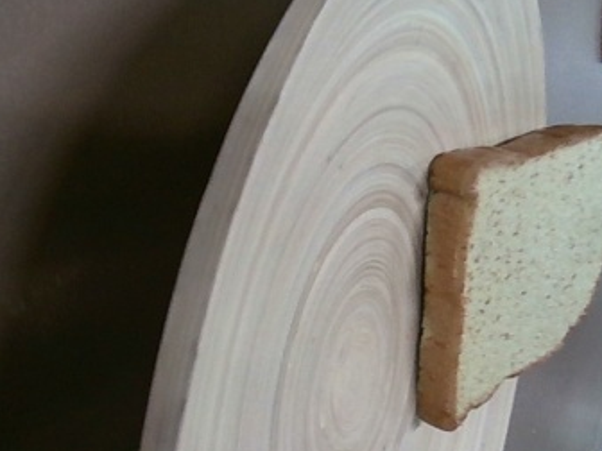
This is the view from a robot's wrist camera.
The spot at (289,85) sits 129 millimeters from the camera.
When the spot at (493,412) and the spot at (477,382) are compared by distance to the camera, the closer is the spot at (477,382).
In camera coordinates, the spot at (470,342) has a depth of 281 millimeters.
